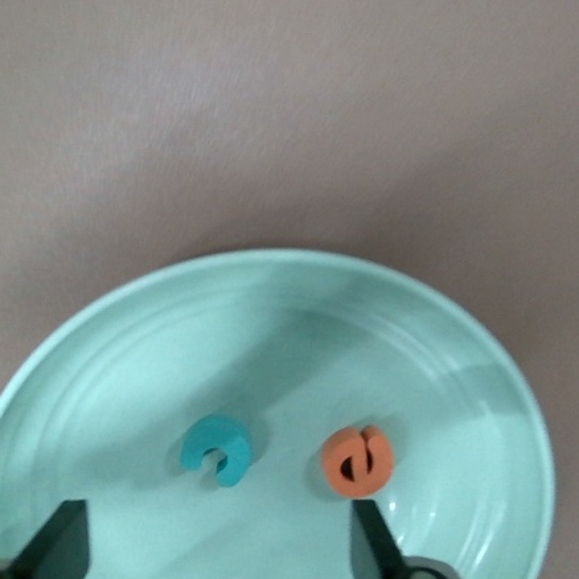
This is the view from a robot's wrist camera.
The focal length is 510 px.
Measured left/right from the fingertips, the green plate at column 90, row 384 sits 0.044 m left.
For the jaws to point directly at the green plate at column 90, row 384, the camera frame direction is up.
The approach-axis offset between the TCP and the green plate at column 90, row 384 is 0.010 m.
